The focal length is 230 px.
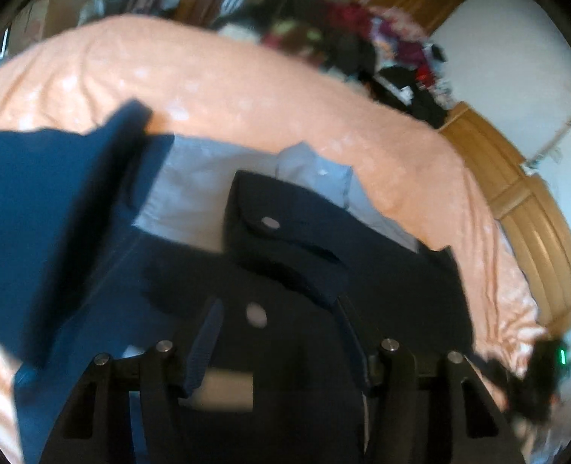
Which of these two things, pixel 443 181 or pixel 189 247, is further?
pixel 443 181

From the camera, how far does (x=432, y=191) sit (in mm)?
578

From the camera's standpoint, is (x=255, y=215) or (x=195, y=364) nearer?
(x=195, y=364)

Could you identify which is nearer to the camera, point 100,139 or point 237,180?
point 100,139

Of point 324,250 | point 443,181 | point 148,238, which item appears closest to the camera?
point 148,238

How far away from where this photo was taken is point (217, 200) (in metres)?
0.20

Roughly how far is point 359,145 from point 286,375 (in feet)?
1.56

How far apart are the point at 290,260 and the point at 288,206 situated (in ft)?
0.20

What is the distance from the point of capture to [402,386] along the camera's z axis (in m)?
0.05

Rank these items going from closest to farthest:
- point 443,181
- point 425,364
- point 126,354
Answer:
point 425,364
point 126,354
point 443,181

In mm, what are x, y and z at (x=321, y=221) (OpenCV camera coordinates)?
(39, -12, 247)

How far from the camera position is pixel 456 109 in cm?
108.5

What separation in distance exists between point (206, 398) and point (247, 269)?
0.10m

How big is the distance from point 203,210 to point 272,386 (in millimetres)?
145

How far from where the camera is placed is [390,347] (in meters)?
0.07

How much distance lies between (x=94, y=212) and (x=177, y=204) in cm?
7.0

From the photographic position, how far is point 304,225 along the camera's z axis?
0.22 metres

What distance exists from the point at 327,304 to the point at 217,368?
0.10 metres

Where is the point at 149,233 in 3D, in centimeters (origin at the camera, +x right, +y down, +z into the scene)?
(-10.2, 0.0, 15.4)

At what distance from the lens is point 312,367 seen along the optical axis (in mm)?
153

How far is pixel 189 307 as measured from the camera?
13.9 cm

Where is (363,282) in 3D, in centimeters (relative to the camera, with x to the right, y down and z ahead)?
(8.8, 5.7, 24.8)

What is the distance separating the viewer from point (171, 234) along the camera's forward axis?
0.16 meters
